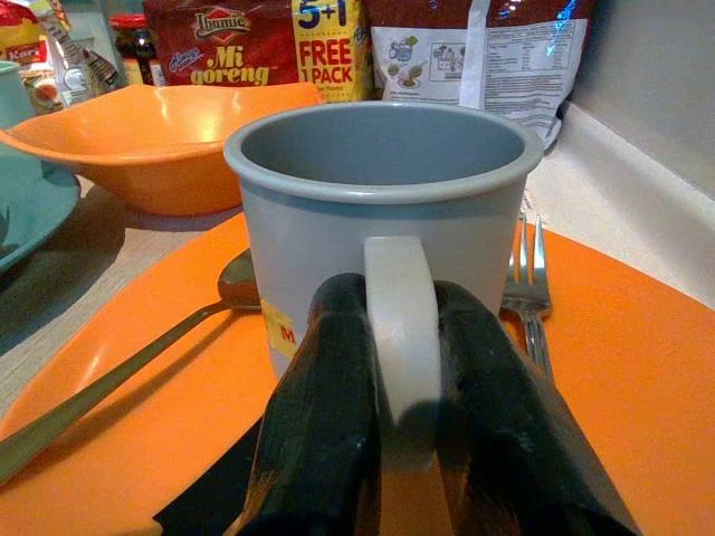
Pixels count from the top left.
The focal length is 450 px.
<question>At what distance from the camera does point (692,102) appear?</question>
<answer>21.0 centimeters.</answer>
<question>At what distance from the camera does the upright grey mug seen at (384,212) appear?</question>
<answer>9.7 centimeters.</answer>
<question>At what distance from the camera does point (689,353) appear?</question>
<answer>14.5 centimeters.</answer>
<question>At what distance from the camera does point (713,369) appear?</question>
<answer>13.8 centimeters.</answer>
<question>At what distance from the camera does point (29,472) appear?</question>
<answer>12.1 centimeters.</answer>
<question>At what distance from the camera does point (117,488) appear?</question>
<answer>11.7 centimeters.</answer>
